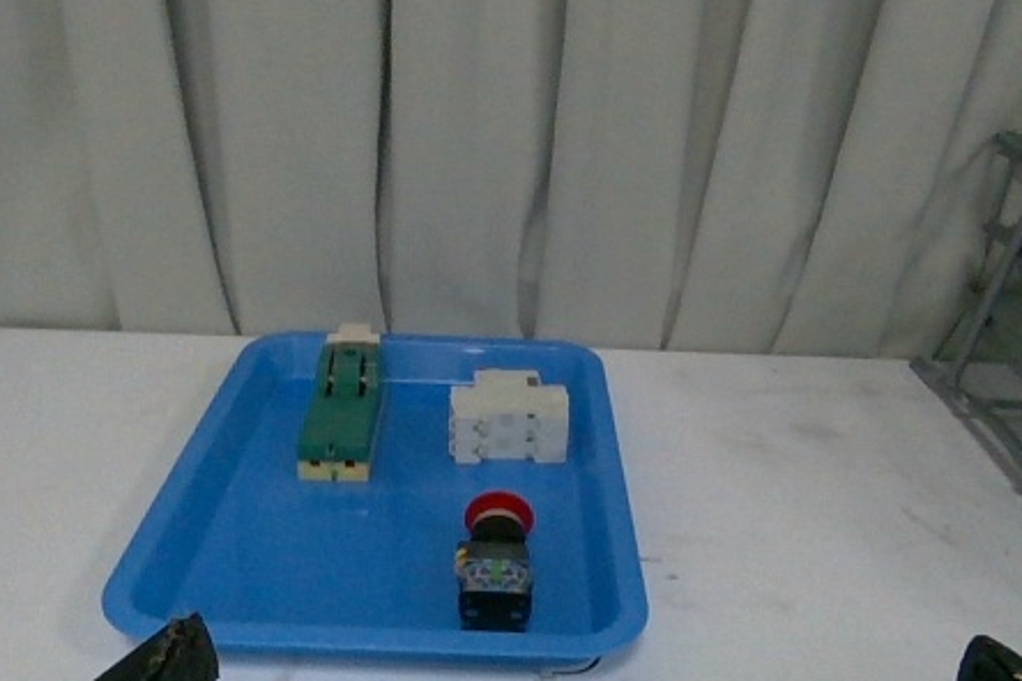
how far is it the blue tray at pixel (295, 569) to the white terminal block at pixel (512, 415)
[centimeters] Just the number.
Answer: 16.7
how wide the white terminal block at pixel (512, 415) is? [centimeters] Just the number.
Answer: 7.3
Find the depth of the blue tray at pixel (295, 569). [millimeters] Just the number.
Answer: 505
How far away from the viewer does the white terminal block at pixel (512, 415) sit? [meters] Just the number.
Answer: 0.582
